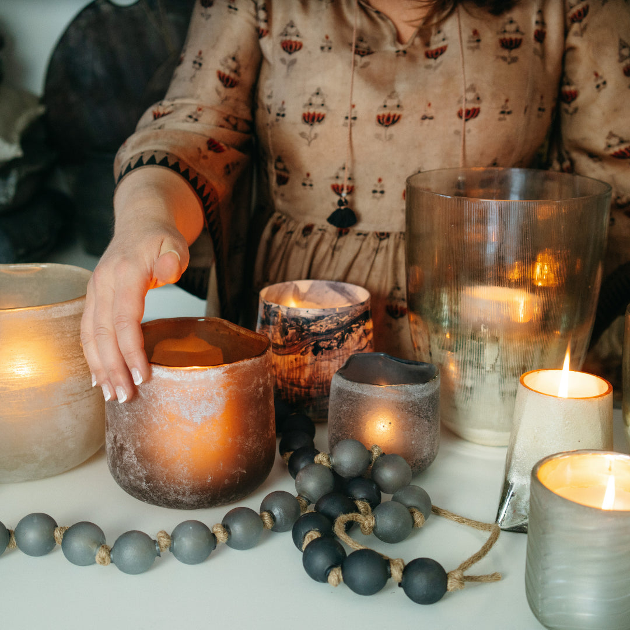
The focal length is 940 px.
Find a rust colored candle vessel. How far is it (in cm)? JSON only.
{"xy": [196, 416], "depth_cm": 64.7}
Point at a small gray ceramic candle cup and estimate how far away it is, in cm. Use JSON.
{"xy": [387, 406], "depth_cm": 70.1}
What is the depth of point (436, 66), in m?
0.99
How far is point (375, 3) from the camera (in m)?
1.00
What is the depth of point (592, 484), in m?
0.58
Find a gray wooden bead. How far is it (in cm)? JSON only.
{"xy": [134, 552], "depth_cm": 61.3}
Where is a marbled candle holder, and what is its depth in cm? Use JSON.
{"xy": [313, 336], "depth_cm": 78.9}
